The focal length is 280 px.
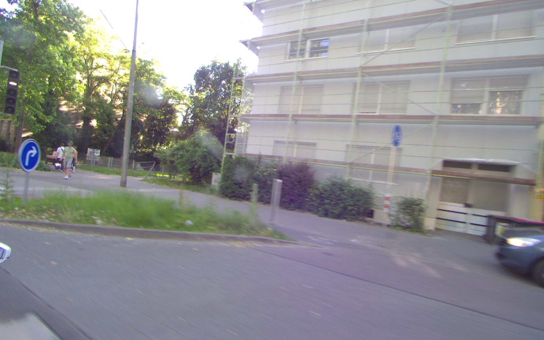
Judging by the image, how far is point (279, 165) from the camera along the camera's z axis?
1362 cm

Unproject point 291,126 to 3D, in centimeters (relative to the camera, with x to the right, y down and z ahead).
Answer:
(91, -252, 1430)

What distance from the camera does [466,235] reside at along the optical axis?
11.1 meters

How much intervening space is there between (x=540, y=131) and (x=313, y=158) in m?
8.45

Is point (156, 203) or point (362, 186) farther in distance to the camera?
point (362, 186)

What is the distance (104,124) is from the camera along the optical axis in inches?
1131

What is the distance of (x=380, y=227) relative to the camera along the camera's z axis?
1066 cm

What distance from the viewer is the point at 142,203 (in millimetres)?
6238

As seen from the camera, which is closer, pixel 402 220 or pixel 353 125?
pixel 402 220

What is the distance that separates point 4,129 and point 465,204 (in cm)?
4560

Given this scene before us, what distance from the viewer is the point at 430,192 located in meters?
11.2

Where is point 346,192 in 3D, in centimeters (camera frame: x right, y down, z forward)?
(297, 59, 1138)

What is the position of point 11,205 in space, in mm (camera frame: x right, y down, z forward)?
(-5573, 570, 5944)

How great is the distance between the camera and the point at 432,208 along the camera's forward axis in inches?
440

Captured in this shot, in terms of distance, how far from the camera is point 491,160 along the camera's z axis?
10.2m

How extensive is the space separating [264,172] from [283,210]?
2185mm

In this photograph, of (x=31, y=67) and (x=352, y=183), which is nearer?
(x=352, y=183)

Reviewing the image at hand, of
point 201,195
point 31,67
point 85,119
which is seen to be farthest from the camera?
point 85,119

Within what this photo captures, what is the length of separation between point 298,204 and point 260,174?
239 cm

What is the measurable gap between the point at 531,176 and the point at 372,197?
211 inches

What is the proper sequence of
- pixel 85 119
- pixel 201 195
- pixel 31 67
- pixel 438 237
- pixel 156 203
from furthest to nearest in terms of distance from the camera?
pixel 85 119
pixel 31 67
pixel 201 195
pixel 438 237
pixel 156 203

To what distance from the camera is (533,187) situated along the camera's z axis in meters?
9.60

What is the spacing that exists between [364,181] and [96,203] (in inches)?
373
